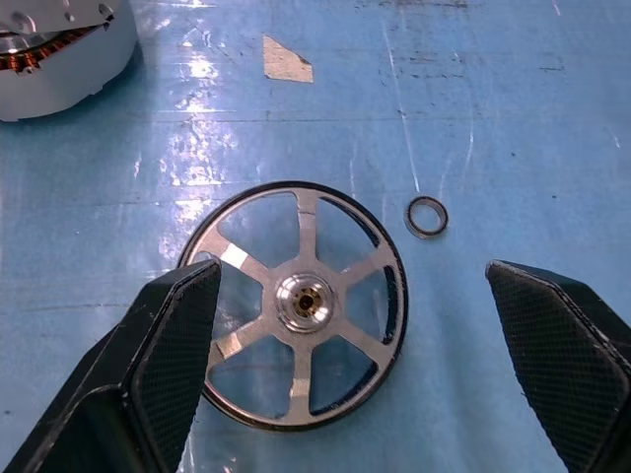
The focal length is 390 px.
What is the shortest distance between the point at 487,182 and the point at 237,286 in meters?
0.130

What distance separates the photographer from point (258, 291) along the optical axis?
0.153 m

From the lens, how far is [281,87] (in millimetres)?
191

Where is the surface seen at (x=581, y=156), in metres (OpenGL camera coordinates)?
(0.145, 0.044, -0.205)

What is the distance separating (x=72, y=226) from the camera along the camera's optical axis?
0.151 m

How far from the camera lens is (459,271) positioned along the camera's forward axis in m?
0.171

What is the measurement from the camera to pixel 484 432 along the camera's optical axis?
14.9 cm

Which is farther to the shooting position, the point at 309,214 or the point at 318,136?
the point at 318,136

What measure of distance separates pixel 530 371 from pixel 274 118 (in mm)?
147

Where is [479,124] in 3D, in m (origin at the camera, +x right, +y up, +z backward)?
(0.088, 0.059, -0.202)

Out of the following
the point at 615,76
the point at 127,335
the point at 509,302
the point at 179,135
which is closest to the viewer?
the point at 127,335

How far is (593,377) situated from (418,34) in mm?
207

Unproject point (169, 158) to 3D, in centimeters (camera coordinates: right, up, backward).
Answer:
(-6.2, 3.5, -16.9)

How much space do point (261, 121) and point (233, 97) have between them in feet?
0.063

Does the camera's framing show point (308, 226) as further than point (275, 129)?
No

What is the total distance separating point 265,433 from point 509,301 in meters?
0.095

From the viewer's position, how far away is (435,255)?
17.2cm

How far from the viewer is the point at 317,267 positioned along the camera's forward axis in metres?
0.130

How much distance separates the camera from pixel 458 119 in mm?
201

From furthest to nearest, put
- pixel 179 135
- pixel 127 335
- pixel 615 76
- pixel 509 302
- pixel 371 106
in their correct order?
1. pixel 615 76
2. pixel 371 106
3. pixel 179 135
4. pixel 509 302
5. pixel 127 335

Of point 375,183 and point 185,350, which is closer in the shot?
point 185,350

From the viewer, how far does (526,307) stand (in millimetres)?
85
